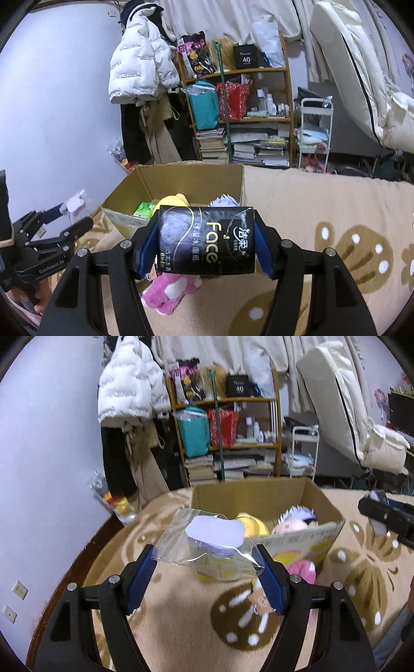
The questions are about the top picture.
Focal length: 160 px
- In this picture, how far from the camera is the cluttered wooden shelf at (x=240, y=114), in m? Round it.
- Approximately 0.95 m
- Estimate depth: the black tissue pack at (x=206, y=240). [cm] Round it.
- Approximately 9 cm
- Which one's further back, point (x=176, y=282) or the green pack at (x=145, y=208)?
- The green pack at (x=145, y=208)
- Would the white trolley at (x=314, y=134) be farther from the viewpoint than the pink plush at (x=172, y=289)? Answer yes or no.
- Yes
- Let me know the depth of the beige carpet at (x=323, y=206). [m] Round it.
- Approximately 0.28 m
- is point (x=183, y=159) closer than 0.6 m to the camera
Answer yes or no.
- No
